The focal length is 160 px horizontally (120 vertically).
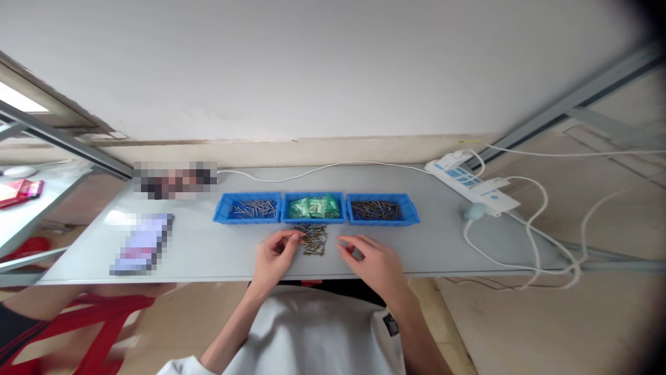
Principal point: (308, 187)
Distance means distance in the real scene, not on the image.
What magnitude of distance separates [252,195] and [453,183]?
0.551m

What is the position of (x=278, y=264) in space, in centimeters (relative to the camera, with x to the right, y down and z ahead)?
(-5.2, 17.7, 28.1)

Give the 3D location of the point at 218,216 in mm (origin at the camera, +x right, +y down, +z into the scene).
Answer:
(-206, 90, 374)

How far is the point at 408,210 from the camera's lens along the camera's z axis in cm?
38.0

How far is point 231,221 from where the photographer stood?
14.89 inches

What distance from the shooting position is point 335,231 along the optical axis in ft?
1.259

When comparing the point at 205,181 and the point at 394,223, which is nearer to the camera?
the point at 394,223

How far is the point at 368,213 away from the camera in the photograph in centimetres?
40.1

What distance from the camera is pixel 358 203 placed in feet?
1.386

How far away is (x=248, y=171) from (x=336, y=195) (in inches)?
12.08

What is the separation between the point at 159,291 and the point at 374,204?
1.265 m

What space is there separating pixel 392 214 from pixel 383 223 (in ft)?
0.176

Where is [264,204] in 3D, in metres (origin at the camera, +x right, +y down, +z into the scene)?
(-0.117, 0.060, 0.430)

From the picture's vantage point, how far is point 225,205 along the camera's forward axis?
1.327 ft

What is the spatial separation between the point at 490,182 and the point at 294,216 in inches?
19.06

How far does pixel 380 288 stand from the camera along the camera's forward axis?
0.257 m

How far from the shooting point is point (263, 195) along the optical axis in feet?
1.375

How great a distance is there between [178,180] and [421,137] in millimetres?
680

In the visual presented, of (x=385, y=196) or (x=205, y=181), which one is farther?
(x=205, y=181)

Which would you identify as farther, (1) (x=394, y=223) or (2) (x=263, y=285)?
(1) (x=394, y=223)

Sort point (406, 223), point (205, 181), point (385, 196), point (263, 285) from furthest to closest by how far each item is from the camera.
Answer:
point (205, 181)
point (385, 196)
point (406, 223)
point (263, 285)

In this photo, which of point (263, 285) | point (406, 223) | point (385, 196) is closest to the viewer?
point (263, 285)

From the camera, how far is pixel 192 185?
44.7 centimetres
